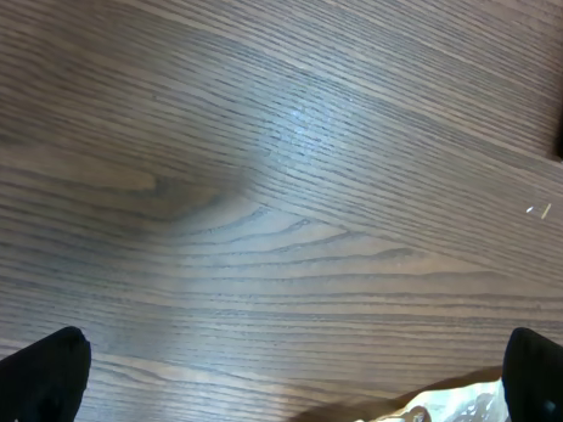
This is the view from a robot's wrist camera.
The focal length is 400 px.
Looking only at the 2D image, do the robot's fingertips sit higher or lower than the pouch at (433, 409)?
Higher.
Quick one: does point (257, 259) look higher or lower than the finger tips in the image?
Higher.
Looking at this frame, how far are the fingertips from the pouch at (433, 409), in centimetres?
~30.6 centimetres.
